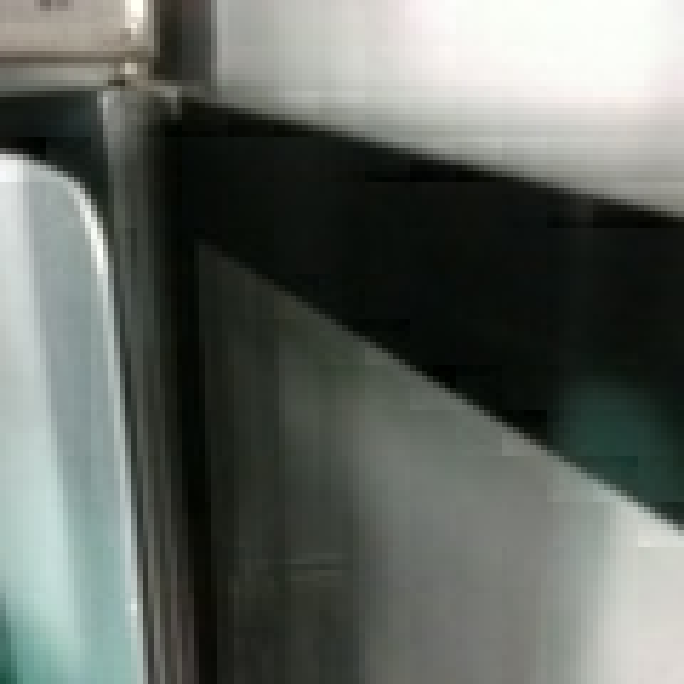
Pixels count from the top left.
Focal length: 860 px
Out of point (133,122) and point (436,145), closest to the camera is point (436,145).
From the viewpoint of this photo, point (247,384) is 8 in away.
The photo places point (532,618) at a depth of 7 in.
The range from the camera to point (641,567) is 6 in.
